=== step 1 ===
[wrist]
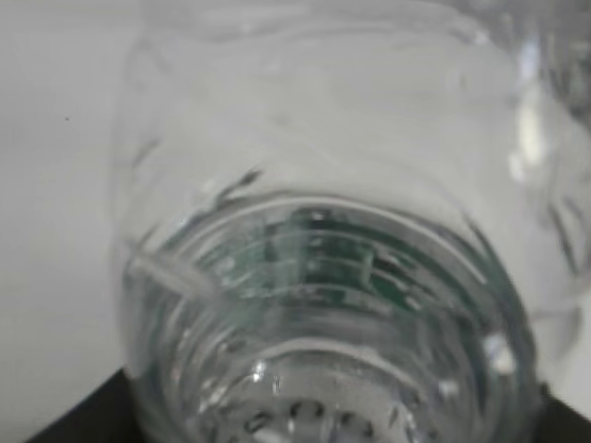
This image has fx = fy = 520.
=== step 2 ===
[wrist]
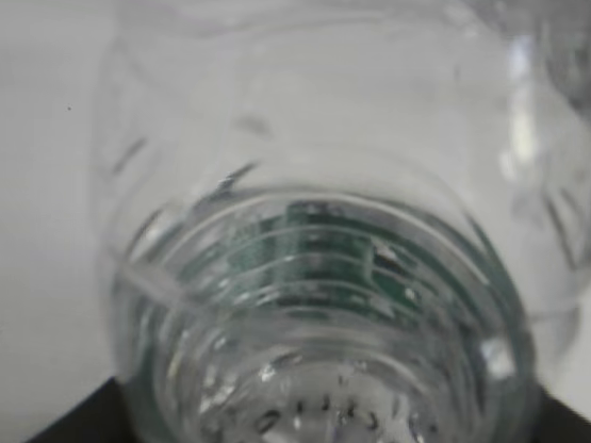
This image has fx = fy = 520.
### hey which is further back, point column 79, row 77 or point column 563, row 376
Point column 79, row 77.

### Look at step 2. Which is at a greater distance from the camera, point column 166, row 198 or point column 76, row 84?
Point column 76, row 84.

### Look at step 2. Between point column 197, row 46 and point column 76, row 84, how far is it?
73 mm.

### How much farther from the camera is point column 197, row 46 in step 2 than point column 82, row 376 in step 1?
154 mm.

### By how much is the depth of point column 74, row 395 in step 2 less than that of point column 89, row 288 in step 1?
30 mm.

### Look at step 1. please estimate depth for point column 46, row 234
188 mm.

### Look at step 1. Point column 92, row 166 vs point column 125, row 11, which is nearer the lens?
Point column 92, row 166.

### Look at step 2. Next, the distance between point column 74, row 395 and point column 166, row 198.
87 mm.

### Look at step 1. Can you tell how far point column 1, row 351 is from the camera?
151 mm.

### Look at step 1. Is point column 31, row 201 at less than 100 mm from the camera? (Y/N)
N.

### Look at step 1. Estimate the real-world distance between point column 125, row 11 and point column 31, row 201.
210 mm.

